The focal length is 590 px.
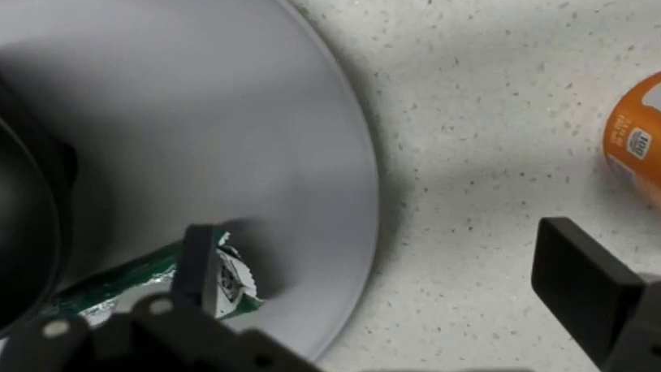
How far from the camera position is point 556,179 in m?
0.29

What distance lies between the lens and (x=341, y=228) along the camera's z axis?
0.28 meters

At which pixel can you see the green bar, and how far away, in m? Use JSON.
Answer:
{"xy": [129, 281], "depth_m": 0.267}

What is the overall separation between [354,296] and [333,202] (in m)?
0.05

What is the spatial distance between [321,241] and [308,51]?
0.306 feet

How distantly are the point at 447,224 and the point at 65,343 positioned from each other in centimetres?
22.6

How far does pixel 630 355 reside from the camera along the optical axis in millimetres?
94

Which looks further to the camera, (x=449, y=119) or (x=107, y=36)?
(x=449, y=119)

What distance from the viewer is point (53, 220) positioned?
20.3cm

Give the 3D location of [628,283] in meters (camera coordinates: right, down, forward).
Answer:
(0.060, 0.020, 0.128)

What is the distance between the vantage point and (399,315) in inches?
12.57

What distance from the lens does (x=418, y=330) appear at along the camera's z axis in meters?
0.33

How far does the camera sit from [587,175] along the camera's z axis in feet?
0.96

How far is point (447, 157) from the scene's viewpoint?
0.930 ft

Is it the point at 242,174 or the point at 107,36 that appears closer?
the point at 107,36

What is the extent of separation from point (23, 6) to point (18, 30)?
11 mm

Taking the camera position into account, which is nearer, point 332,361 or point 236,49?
point 236,49

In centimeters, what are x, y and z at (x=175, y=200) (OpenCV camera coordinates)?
(-7.4, 0.7, 27.5)
